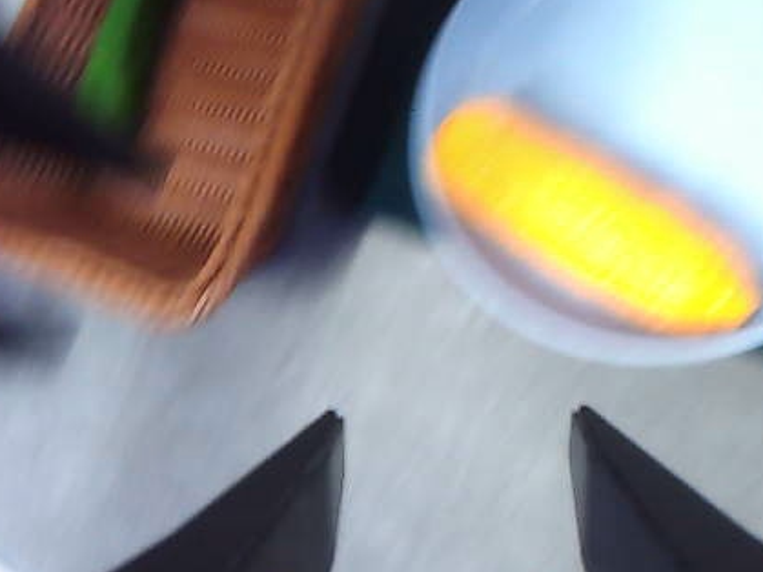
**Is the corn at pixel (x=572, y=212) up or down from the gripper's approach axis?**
Move the gripper down.

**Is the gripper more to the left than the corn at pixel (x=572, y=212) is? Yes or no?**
Yes.

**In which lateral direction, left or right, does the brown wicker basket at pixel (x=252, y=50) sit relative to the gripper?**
Going by the photo, left.

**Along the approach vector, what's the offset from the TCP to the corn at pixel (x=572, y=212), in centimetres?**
17.9 centimetres forward.

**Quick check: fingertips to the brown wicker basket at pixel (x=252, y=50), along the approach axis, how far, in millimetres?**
About 327 millimetres along the axis.

